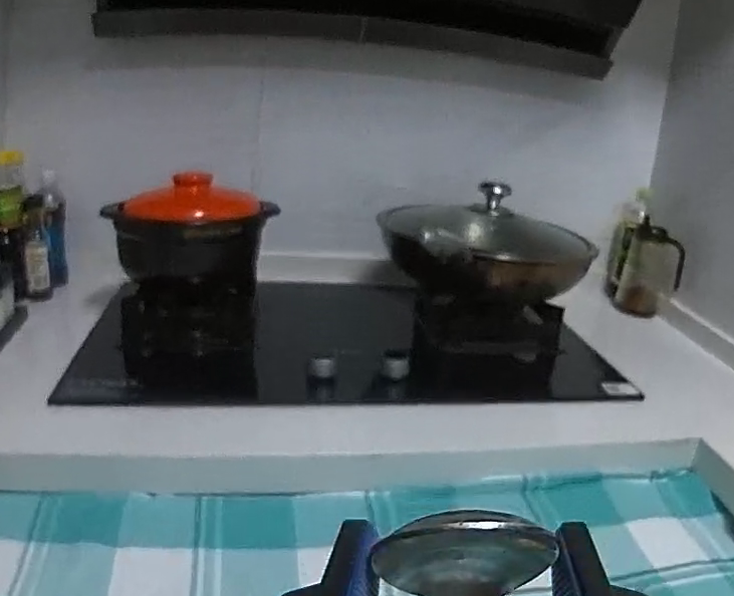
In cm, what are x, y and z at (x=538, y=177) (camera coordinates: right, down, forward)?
(31.9, -23.6, 113.6)

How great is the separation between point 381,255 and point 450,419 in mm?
529

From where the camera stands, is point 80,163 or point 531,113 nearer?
point 80,163

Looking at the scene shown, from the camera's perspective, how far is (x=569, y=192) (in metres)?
1.15

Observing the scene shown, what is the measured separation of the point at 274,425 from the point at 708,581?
0.47 meters

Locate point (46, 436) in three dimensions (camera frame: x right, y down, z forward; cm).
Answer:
(-34.1, 13.2, 57.8)

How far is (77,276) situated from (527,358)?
803mm

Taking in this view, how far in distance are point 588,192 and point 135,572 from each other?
3.392ft

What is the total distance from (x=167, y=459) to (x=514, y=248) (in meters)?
0.49

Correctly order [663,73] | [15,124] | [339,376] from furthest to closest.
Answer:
[663,73] > [15,124] > [339,376]

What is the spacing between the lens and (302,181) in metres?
1.08

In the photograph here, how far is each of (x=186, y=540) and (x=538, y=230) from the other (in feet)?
2.04

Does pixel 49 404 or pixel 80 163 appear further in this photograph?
pixel 80 163

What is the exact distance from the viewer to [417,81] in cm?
105.1

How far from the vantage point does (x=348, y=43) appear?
101.3 centimetres

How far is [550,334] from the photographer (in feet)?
2.83

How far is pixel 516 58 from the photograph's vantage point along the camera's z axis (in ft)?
3.42

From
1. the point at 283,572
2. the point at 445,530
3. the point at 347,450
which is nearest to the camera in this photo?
the point at 445,530

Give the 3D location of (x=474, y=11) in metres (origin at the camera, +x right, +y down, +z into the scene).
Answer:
(0.159, -0.475, 0.932)

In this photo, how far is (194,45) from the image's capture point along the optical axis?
0.98 m

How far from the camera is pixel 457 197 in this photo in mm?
1130

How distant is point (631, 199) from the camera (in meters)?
1.17
